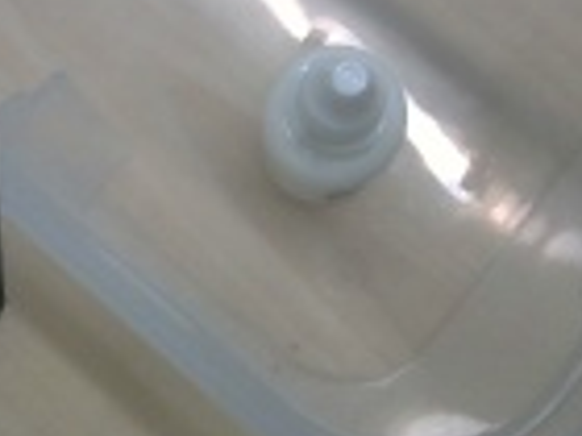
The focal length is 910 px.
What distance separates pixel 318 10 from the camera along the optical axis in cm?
24.7

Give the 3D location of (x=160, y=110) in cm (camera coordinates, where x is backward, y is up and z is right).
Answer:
(-24.3, 3.0, -3.6)

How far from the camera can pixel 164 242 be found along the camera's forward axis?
241 mm

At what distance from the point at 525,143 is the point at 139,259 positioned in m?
0.108

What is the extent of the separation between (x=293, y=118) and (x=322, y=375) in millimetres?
86

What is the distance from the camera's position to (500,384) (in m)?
0.245

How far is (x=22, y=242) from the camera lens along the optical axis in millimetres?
239

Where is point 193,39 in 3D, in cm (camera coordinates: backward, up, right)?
(-24.5, 4.9, -2.7)

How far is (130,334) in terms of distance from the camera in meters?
0.239

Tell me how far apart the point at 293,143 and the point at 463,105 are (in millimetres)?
78

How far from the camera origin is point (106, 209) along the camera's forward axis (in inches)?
9.48

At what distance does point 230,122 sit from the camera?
24.4cm

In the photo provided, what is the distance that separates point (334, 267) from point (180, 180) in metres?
0.047

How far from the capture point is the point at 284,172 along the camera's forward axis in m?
0.195

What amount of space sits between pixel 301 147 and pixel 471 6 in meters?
0.091

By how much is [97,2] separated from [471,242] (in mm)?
121

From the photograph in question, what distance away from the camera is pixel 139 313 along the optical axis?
24.0cm

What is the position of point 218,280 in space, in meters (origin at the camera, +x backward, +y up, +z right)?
(-0.241, -0.016, -0.020)
